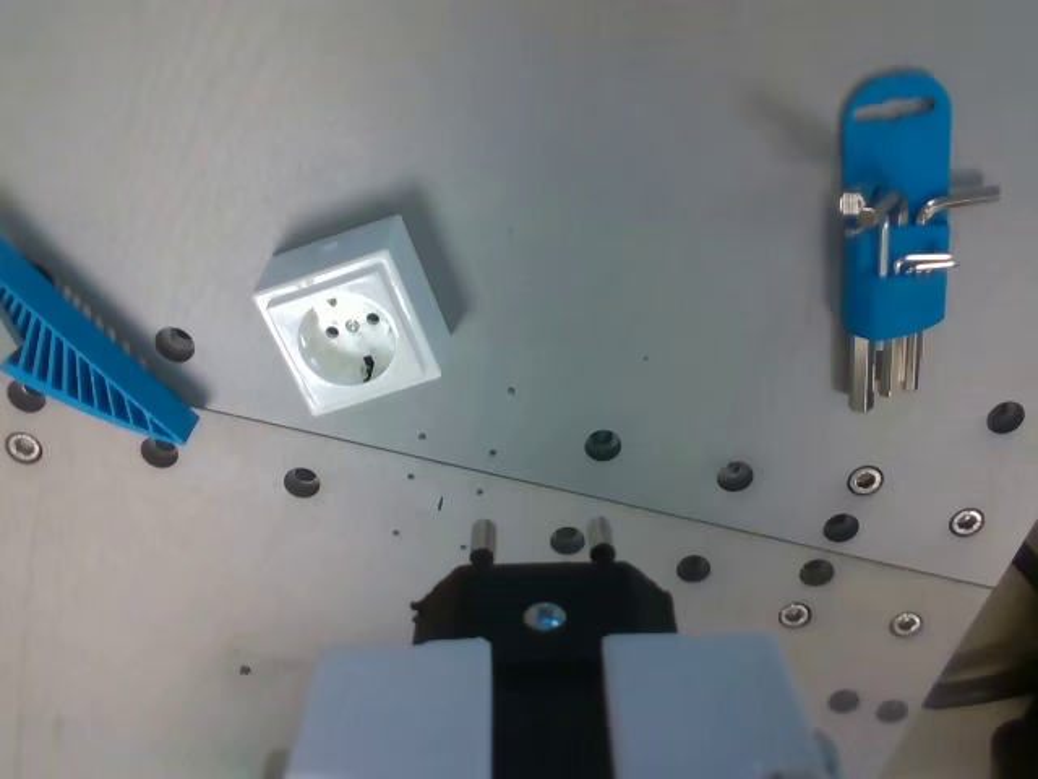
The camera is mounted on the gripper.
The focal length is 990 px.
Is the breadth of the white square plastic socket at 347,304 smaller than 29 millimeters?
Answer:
no
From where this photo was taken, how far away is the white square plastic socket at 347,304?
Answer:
Around 416 millimeters.
